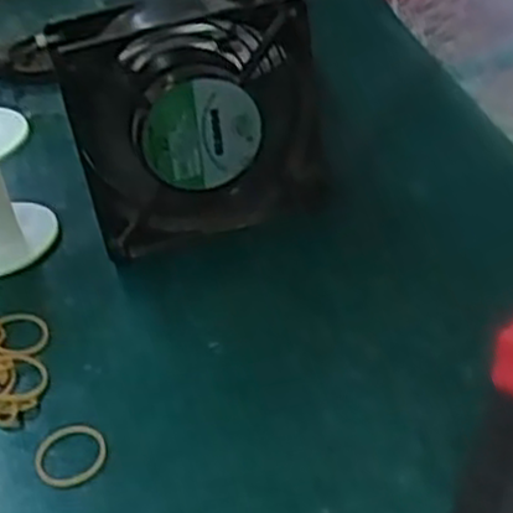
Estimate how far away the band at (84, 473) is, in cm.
38.4
